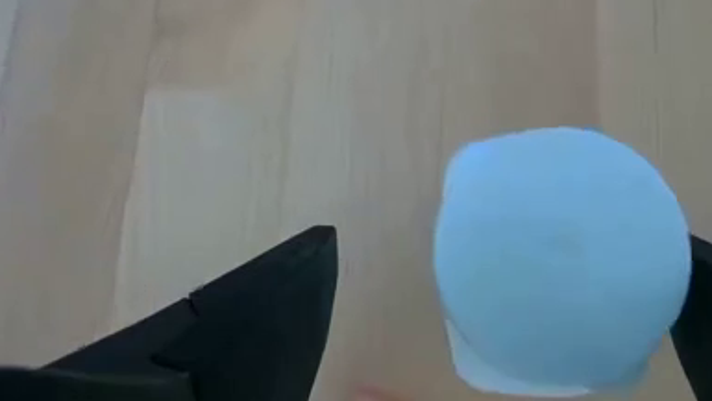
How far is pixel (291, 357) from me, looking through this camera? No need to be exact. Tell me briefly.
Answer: Seen from the camera, pixel (291, 357) lies at a depth of 3 inches.
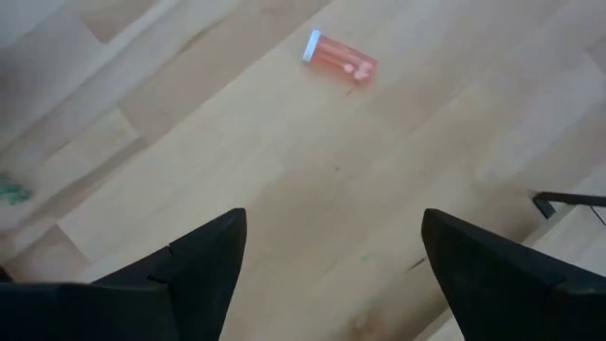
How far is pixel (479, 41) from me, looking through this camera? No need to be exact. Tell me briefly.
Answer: Seen from the camera, pixel (479, 41) lies at a depth of 11 inches.
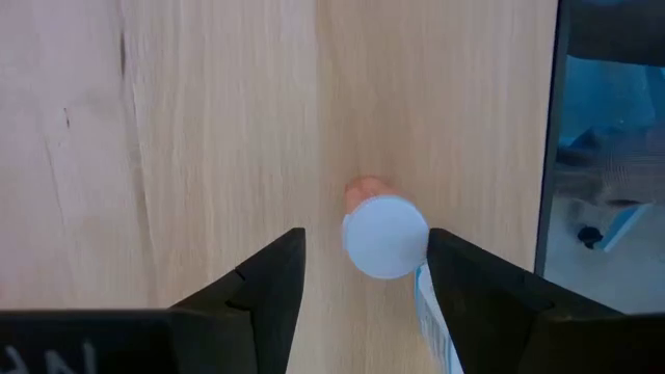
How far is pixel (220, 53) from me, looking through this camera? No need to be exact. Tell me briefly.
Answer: Seen from the camera, pixel (220, 53) lies at a depth of 6 inches.
